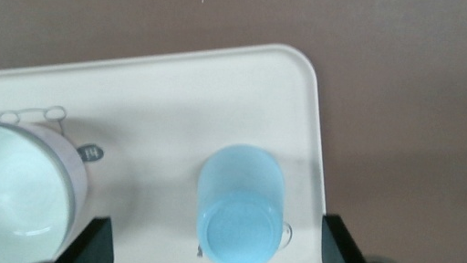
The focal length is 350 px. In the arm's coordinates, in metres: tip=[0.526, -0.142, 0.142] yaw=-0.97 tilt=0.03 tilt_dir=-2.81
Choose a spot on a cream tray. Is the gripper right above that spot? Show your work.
Cream tray: pixel (174, 93)
Going straight down, the gripper lands at: (230, 141)
Offset right in the picture ≈ -0.047 m
Offset up in the picture ≈ 0.043 m
Picture right, in the arm's axes = (cos(yaw), sin(yaw)) = (cos(-0.97), sin(-0.97)) = (0.565, -0.825)
Picture up, in the arm's axes = (-sin(yaw), cos(yaw)) = (0.825, 0.565)
Move = offset right × picture right + offset up × picture up = -0.047 × (0.565, -0.825) + 0.043 × (0.825, 0.565) = (0.009, 0.063) m
Target = tip + move = (0.526, -0.142) + (0.009, 0.063) = (0.535, -0.079) m
Length of the move = √(0.009² + 0.063²) = 0.064 m
Lined up (within 0.02 m)? 0.064 ≥ 0.02, so no
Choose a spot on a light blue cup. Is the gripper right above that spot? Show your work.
Light blue cup: pixel (242, 206)
Going straight down, the gripper lands at: (230, 141)
Offset right in the picture ≈ 0.010 m
Offset up in the picture ≈ -0.019 m
Picture right, in the arm's axes = (cos(yaw), sin(yaw)) = (cos(-0.97), sin(-0.97)) = (0.565, -0.825)
Picture up, in the arm's axes = (-sin(yaw), cos(yaw)) = (0.825, 0.565)
Move = offset right × picture right + offset up × picture up = 0.010 × (0.565, -0.825) + (-0.019) × (0.825, 0.565) = (-0.010, -0.019) m
Target = tip + move = (0.526, -0.142) + (-0.010, -0.019) = (0.516, -0.161) m
Length of the move = √((-0.010)² + (-0.019)²) = 0.021 m
Lined up (within 0.02 m)? 0.021 ≥ 0.02, so no
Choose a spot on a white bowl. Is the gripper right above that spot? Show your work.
White bowl: pixel (5, 203)
Going straight down, the gripper lands at: (230, 141)
Offset right in the picture ≈ -0.190 m
Offset up in the picture ≈ -0.046 m
Picture right, in the arm's axes = (cos(yaw), sin(yaw)) = (cos(-0.97), sin(-0.97)) = (0.565, -0.825)
Picture up, in the arm's axes = (-sin(yaw), cos(yaw)) = (0.825, 0.565)
Move = offset right × picture right + offset up × picture up = -0.190 × (0.565, -0.825) + (-0.046) × (0.825, 0.565) = (-0.145, 0.131) m
Target = tip + move = (0.526, -0.142) + (-0.145, 0.131) = (0.381, -0.011) m
Length of the move = √((-0.145)² + 0.131²) = 0.195 m
Lined up (within 0.02 m)? 0.195 ≥ 0.02, so no
